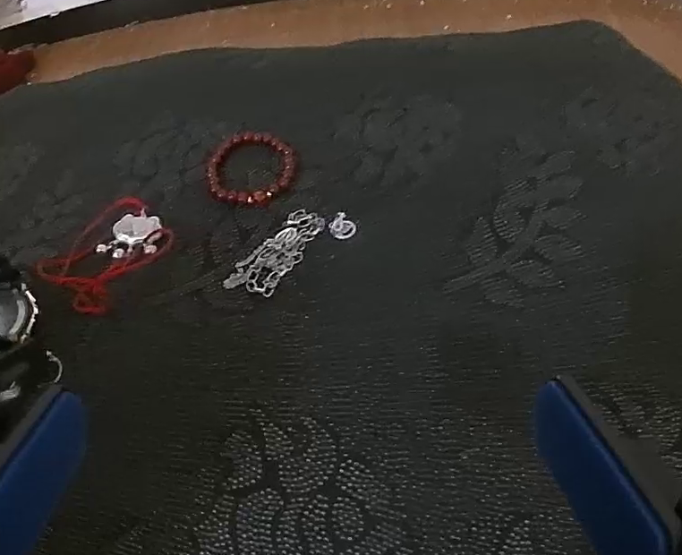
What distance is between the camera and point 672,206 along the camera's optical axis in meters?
0.296

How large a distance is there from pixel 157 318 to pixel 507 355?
181 millimetres

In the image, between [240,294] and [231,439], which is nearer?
[231,439]

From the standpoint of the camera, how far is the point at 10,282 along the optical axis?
26.8 cm

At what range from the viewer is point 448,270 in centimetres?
28.6

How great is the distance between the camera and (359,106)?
1.246 ft

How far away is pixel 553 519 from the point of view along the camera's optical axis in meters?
0.202

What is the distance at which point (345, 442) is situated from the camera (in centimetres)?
23.4

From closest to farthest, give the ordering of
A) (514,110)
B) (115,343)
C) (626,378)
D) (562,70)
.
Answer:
(626,378) < (115,343) < (514,110) < (562,70)

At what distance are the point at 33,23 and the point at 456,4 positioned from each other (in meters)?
1.355

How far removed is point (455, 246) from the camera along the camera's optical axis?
295 millimetres

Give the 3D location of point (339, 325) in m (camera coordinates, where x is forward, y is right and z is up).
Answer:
(0.272, -0.001, -0.024)

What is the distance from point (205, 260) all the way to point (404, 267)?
11.2 centimetres

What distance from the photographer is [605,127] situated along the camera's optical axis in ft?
1.137

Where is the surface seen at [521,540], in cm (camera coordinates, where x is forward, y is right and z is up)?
(19.9, 7.5, -10.9)

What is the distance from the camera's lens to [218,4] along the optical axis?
1.478m

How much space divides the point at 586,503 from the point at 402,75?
1.210 feet

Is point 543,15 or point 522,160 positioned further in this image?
point 543,15

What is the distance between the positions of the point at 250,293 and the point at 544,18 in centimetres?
138.9

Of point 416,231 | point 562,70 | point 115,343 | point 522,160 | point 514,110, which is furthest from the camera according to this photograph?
point 562,70

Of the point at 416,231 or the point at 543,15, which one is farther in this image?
the point at 543,15

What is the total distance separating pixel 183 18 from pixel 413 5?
0.693 meters

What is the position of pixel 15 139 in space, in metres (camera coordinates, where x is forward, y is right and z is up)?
(0.408, -0.285, 0.117)
